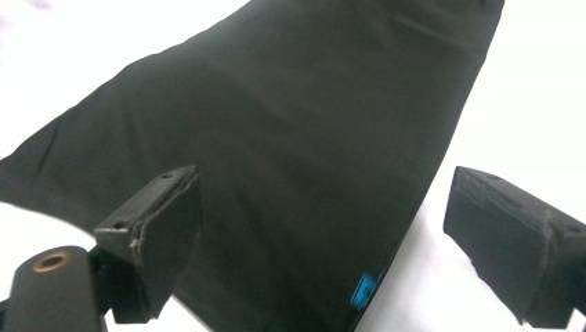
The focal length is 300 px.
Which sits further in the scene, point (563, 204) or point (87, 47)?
point (87, 47)

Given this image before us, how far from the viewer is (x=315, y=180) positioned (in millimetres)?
156

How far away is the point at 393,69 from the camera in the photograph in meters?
0.20

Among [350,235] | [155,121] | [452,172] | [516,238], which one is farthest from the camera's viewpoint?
[155,121]

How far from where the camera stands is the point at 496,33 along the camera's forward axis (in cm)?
22.2

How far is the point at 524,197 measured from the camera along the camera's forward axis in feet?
0.24

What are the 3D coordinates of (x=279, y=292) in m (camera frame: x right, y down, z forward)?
(-0.005, 0.054, 0.128)

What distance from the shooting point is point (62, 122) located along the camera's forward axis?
199mm

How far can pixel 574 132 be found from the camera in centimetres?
17.1

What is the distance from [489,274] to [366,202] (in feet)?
0.24

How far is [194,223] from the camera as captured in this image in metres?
0.08

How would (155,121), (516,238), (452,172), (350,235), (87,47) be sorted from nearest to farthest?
(516,238)
(350,235)
(452,172)
(155,121)
(87,47)

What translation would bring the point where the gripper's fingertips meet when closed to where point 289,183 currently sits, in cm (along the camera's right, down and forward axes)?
(-1.0, 0.3, 4.4)

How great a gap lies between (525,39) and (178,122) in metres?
0.25

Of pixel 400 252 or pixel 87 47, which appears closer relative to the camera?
pixel 400 252

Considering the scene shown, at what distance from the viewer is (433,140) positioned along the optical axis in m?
0.17

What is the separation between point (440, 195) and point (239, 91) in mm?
135

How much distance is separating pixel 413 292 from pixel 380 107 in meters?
0.11

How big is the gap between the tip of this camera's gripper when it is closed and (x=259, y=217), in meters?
0.05

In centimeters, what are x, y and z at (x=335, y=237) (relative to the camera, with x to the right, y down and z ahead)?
(2.0, 3.3, 13.8)

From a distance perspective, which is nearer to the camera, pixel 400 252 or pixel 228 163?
pixel 400 252

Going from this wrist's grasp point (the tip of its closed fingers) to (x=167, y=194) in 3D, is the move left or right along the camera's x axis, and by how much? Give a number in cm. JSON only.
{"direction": "left", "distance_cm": 3.8}

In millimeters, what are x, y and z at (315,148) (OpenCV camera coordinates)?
(13, -9, 168)

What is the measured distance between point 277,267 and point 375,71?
0.14 meters

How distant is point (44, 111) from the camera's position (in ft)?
0.68

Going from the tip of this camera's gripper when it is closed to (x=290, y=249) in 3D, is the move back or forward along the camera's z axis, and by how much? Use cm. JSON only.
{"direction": "forward", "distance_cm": 2.5}

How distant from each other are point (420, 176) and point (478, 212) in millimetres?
79
